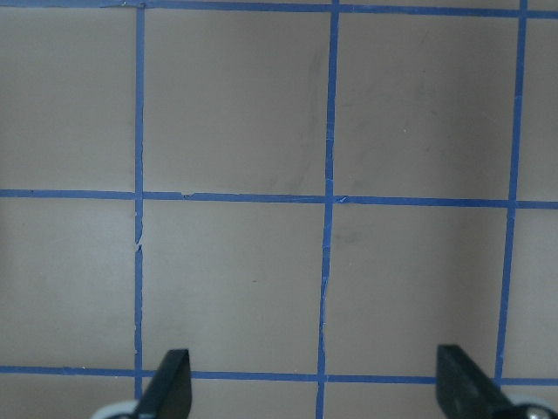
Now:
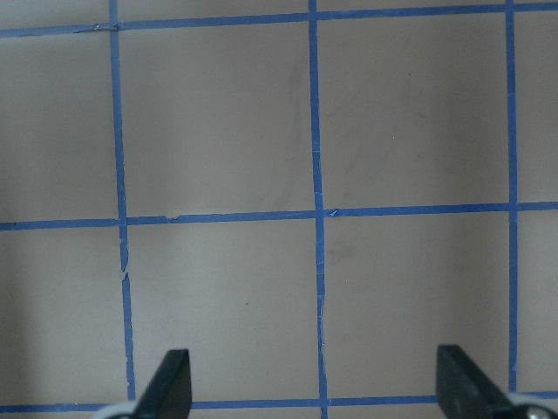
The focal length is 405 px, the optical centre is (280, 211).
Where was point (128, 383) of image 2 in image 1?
[136, 351]
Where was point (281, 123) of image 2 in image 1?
[298, 110]
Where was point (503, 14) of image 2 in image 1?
[516, 19]
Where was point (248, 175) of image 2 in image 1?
[263, 158]
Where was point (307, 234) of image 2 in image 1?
[316, 218]
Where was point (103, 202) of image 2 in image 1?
[120, 176]
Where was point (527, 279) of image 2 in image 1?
[520, 273]
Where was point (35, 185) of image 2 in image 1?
[54, 154]
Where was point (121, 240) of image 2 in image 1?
[137, 213]
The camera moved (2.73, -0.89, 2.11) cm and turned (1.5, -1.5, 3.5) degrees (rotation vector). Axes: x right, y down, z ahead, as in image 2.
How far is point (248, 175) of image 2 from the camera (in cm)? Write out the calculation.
Same point in image 1: (263, 158)
Lens distortion: small
Corrected for the turn = (263, 158) rotated by (-1.5, 1.5, -3.5) degrees = (271, 170)
Parallax in x = 271 − 248 = 23 px
Pixels from centre = 271 − 280 = -9 px
Depth = (focal length × move right − pixels from centre × move ahead) / parallax = (405 × 2.73 − (-9) × 2.11) / 23 = (1105.65 − (-18.99)) / 23 = 1124.64 / 23 = 48.9 cm
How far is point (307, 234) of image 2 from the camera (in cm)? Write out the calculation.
Same point in image 1: (316, 218)
Lens distortion: small
Corrected for the turn = (316, 218) rotated by (-1.5, 1.5, -3.5) degrees = (327, 226)
Parallax in x = 327 − 307 = 20 px
Pixels from centre = 327 − 280 = 47 px
Depth = (focal length × move right − pixels from centre × move ahead) / parallax = (405 × 2.73 − 47 × 2.11) / 20 = (1105.65 − 99.17) / 20 = 1006.48 / 20 = 50.3 cm
